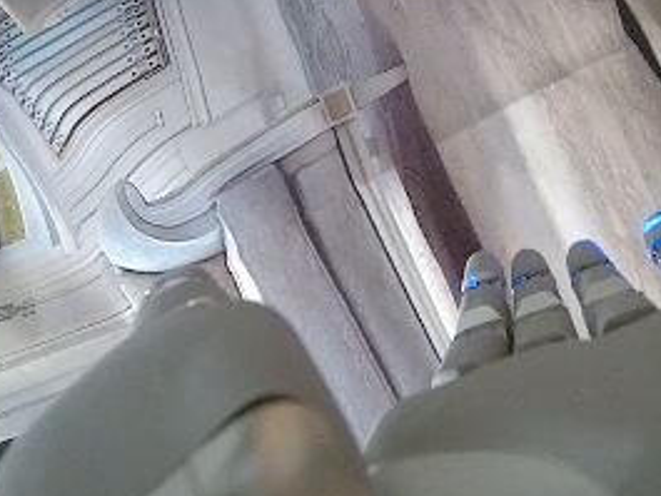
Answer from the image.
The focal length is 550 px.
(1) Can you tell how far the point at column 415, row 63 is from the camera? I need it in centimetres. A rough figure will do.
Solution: 42 cm
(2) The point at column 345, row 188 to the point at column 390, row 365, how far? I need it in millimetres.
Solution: 133 mm
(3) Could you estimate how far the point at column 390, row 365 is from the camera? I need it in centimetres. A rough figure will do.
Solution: 44 cm
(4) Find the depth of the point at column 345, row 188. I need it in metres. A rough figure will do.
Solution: 0.43 m
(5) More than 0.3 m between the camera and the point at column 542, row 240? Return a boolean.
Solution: true
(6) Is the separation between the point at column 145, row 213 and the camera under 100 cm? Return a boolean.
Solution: true
